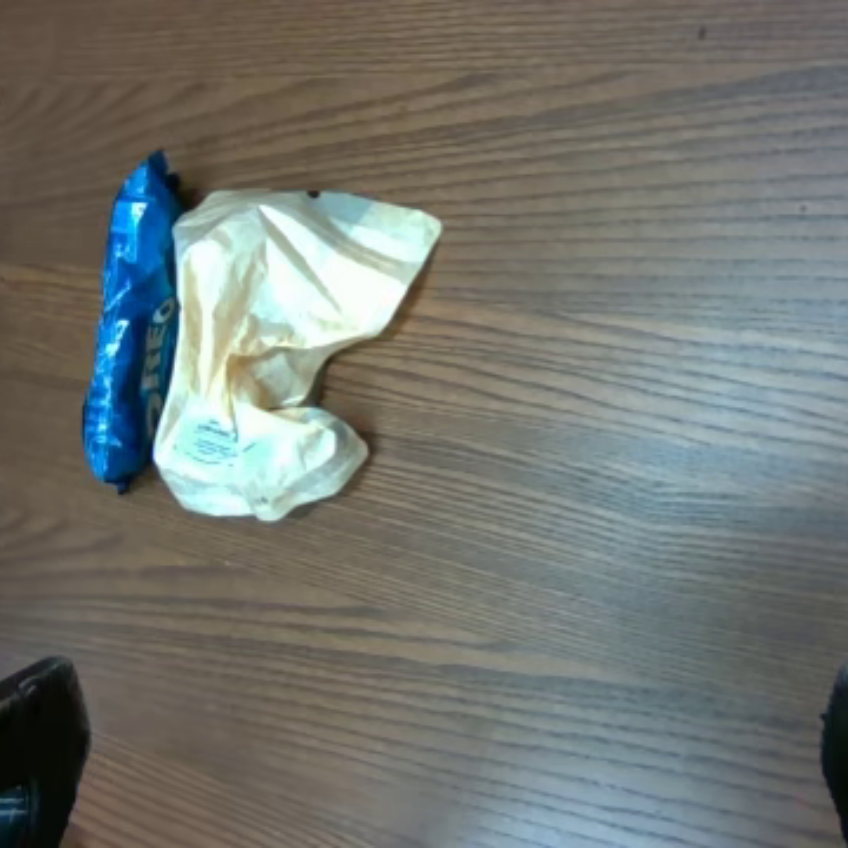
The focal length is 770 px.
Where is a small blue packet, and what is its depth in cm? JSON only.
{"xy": [140, 307], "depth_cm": 41.9}
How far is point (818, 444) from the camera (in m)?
0.326
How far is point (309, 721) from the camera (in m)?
0.412
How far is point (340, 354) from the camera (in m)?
0.416
